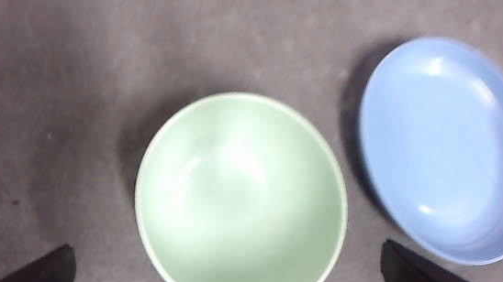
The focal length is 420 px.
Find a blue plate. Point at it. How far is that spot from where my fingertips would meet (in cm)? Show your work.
Where the fingertips would meet: pixel (233, 254), depth ≈ 12.3 cm
Blue plate: pixel (438, 113), depth ≈ 38.3 cm
Forward = object depth - fingertip depth = 38.3 - 12.3 = 26.0 cm
Right of the fingertips ≈ 19.0 cm
Down from the fingertips ≈ -6.8 cm
Distance = √(forward² + right² + down²) = √(26.0² + 19.0² + (-6.8)²) = 32.9 cm
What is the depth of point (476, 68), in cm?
39.9
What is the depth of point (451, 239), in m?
0.352
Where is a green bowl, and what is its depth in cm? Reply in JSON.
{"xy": [242, 206], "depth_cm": 30.3}
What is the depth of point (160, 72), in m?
0.313
